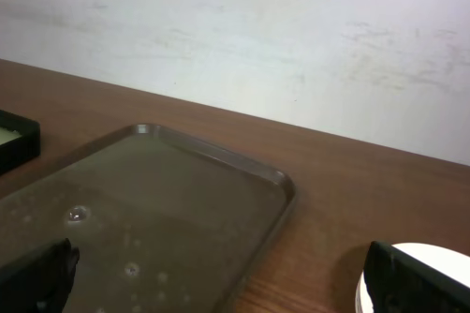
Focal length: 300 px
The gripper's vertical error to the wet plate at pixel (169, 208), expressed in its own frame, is 16 cm down.
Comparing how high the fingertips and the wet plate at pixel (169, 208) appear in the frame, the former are lower.
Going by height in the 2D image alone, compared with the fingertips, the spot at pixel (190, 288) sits lower.
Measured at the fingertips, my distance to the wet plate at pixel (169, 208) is 29 cm.
